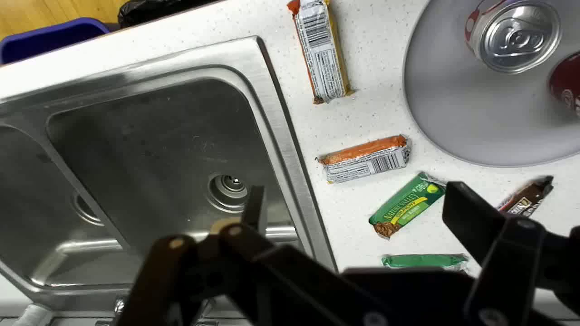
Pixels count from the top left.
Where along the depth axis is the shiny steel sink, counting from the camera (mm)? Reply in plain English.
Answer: Looks like 450 mm.
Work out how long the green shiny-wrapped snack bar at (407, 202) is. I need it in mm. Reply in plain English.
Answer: It measures roughly 122 mm.
